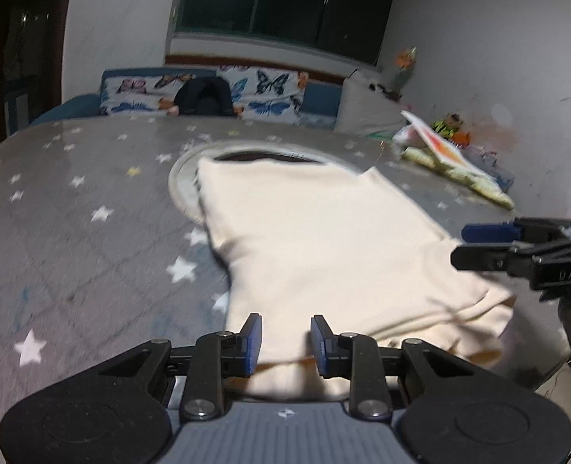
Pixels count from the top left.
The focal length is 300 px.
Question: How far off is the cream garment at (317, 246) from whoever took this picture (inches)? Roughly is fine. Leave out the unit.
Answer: 10

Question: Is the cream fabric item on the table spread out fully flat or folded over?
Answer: Folded over

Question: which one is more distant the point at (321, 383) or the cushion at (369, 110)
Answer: cushion at (369, 110)

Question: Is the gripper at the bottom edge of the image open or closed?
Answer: The gripper is open.

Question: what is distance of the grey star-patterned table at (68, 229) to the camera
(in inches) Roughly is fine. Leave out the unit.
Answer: 9

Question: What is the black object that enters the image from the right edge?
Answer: Another robot gripper

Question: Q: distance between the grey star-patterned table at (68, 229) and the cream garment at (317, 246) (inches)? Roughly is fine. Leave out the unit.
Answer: 9

